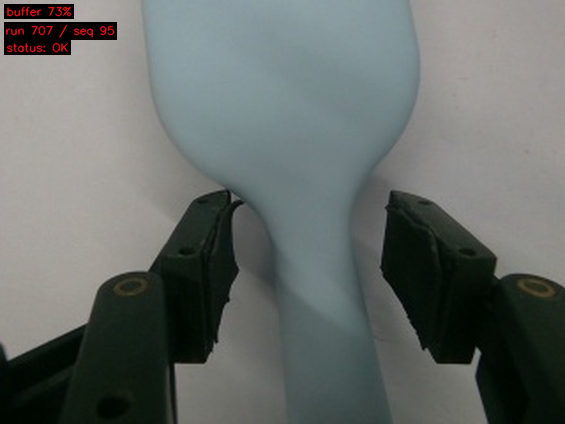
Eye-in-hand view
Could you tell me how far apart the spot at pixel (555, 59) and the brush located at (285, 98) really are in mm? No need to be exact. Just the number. 111
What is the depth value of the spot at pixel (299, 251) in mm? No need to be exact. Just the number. 89
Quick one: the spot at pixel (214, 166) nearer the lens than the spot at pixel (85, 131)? yes
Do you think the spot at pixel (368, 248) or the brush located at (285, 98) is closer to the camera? brush located at (285, 98)
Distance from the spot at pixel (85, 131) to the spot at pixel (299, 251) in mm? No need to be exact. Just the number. 93
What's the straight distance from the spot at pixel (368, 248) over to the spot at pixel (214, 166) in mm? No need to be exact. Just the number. 60
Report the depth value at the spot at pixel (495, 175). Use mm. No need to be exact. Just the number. 127
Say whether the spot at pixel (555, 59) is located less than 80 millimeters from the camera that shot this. no
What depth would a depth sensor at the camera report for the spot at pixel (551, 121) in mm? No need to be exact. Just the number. 130
